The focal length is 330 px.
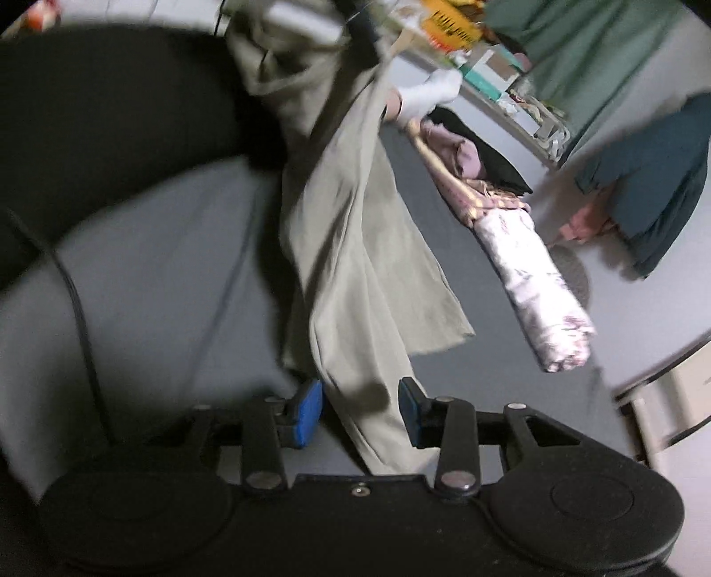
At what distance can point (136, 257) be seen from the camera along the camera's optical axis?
188 mm

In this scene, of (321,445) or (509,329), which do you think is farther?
(509,329)

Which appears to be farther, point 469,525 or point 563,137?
point 563,137

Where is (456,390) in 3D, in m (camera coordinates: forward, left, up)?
(0.273, -0.082, -0.073)

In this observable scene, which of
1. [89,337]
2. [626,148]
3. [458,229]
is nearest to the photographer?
[89,337]

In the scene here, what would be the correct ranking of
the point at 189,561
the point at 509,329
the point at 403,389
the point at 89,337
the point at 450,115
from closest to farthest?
1. the point at 189,561
2. the point at 403,389
3. the point at 89,337
4. the point at 509,329
5. the point at 450,115

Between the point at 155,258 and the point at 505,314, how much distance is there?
38.3 cm

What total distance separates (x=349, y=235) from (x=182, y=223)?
0.460ft

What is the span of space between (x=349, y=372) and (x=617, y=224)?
143.3 centimetres

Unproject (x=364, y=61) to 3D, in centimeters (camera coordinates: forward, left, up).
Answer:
(16.9, -0.1, 15.7)

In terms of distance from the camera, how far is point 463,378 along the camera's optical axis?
286mm

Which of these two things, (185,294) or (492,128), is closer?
(185,294)

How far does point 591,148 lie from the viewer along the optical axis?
109.9 centimetres

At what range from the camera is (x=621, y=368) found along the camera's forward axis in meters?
1.263

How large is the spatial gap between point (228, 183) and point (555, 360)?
16.46 inches

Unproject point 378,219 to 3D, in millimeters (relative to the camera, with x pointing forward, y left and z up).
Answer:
(346, -17, 94)

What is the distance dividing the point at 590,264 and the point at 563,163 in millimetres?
601

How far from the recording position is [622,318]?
127.7 centimetres

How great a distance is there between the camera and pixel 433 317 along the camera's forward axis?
0.312m

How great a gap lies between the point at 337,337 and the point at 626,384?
1.735 meters

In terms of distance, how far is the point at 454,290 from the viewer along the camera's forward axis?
36.2 centimetres

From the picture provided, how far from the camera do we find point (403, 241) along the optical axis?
35.4 cm

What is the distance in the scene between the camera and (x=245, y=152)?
30.3 cm
